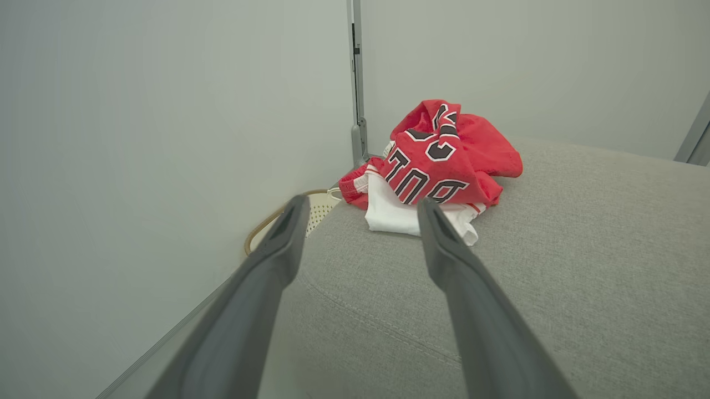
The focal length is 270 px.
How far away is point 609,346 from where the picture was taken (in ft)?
0.665

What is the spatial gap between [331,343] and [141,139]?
1.337 ft

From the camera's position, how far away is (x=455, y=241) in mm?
81

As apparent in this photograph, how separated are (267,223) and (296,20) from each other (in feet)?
1.627

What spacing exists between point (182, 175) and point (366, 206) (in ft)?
1.126

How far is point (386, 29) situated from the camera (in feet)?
2.908

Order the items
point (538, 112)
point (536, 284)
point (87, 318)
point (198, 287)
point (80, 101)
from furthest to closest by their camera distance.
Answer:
point (538, 112) → point (198, 287) → point (87, 318) → point (80, 101) → point (536, 284)

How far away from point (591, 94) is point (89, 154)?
1080 millimetres

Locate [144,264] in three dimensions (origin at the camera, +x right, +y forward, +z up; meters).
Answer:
(-0.353, 0.450, -0.124)

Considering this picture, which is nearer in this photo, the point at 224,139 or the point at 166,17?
the point at 166,17

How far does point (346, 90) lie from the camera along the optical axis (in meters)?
0.890

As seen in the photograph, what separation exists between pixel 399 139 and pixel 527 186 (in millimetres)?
197

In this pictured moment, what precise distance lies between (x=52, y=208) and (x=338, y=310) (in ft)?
1.284

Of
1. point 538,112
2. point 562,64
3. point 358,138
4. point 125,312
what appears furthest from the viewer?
point 358,138

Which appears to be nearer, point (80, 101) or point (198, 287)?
point (80, 101)

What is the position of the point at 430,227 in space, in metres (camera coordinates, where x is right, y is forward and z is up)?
(0.024, 0.086, -0.011)

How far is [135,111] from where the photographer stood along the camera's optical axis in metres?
0.395

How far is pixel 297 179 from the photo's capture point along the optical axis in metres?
0.759

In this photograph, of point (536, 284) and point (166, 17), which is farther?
point (166, 17)

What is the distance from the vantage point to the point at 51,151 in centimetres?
32.1

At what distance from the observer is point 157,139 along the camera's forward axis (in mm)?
429

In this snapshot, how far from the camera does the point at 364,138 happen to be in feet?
3.627

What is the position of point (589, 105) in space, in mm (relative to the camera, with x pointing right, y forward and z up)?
(648, 717, 236)
